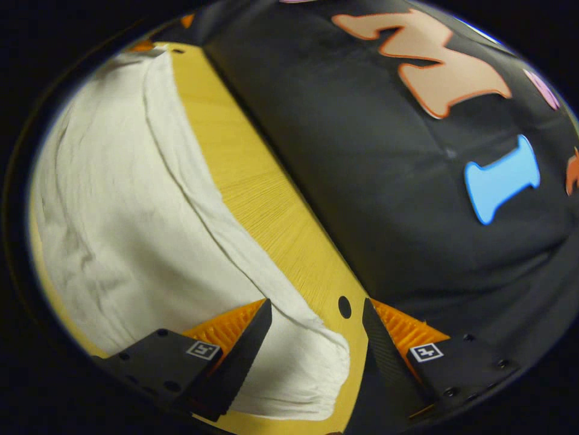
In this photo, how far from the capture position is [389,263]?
41.7 cm

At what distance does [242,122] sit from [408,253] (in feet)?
1.700

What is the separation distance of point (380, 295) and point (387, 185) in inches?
13.73

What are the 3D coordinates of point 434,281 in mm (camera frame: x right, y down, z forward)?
(380, 196, 384)

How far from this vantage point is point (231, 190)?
0.917 ft

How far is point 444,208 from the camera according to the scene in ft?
1.046

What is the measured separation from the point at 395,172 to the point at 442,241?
21.4cm

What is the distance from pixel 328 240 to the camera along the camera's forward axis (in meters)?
0.460

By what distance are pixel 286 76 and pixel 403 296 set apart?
0.714 m

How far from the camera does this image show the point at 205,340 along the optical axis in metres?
0.078

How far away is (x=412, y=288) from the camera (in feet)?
1.369

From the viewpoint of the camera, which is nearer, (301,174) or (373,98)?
(373,98)

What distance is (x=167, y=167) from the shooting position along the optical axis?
0.618 ft

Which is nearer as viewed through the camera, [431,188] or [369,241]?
[431,188]

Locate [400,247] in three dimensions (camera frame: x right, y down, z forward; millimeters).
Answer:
(255, 79, 390)

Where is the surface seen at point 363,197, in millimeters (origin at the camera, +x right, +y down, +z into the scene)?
(158, -49, 391)

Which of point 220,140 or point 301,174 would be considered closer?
point 220,140

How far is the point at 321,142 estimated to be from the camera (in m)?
0.388

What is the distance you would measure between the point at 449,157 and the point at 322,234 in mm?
353

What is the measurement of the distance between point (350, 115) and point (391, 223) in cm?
28.2

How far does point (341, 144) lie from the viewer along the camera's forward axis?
372mm
